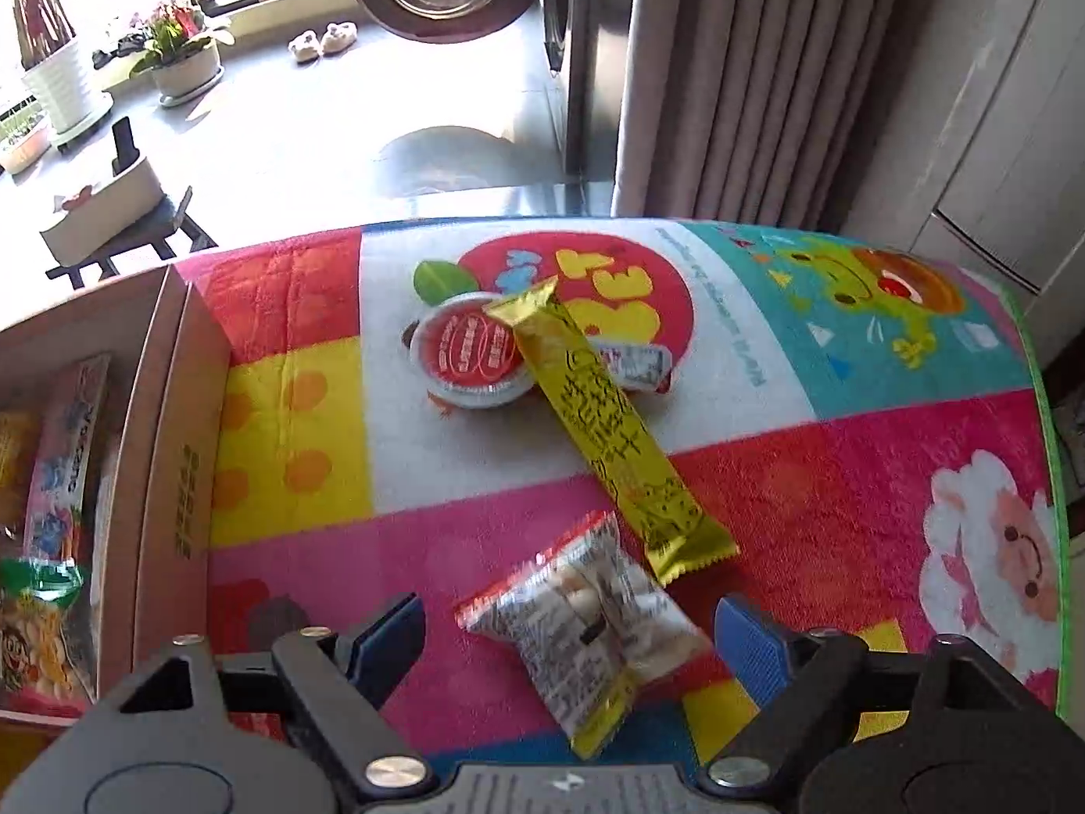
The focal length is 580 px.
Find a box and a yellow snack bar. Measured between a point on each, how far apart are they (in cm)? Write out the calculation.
Box: pixel (159, 331), depth ≈ 18.4 cm
Yellow snack bar: pixel (679, 536), depth ≈ 20.9 cm
Difference in the image plane ≈ 21.8 cm
Depth difference = 20.9 - 18.4 = 2.5 cm
Straight-line distance = √(difference in the image plane² + depth difference²) = √(21.8² + 2.5²) = 21.9 cm
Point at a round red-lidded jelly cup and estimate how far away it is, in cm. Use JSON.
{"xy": [467, 356], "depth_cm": 24.0}
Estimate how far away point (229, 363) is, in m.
0.25
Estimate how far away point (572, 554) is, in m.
0.19
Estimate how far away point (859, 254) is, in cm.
31.5
